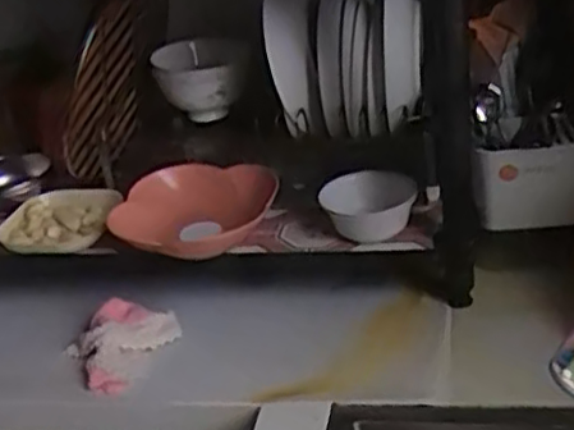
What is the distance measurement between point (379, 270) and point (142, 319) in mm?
278

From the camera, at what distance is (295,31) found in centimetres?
97.9

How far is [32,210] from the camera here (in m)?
1.039

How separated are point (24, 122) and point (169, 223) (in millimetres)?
345

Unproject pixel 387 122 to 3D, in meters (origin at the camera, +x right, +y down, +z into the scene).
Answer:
(0.122, -0.112, 0.969)

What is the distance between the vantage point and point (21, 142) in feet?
3.926

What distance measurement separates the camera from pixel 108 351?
0.888 m

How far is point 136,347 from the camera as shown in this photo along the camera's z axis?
90.1 centimetres

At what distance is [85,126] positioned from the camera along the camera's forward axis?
1019mm

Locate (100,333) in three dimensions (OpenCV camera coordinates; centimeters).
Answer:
(-20.6, 13.1, 90.4)

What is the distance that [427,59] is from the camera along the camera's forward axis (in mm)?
928

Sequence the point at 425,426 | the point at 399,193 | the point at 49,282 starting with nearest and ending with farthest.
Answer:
the point at 425,426, the point at 399,193, the point at 49,282

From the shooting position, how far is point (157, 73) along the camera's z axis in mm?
1096

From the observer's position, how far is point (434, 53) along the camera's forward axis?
2.984 ft

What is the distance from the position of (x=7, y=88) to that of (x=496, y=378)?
2.660ft

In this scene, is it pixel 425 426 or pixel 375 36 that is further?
pixel 375 36

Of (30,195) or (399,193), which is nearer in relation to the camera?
(399,193)

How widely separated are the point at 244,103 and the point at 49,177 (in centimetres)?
28.4

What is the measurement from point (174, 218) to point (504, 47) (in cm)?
43.7

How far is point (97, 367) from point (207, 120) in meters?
0.422

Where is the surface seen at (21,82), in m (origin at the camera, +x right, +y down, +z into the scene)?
(-0.390, -0.194, 1.206)

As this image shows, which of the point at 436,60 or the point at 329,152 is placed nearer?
the point at 436,60

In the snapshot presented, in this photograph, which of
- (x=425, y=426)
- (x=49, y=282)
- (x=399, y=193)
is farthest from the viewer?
(x=49, y=282)
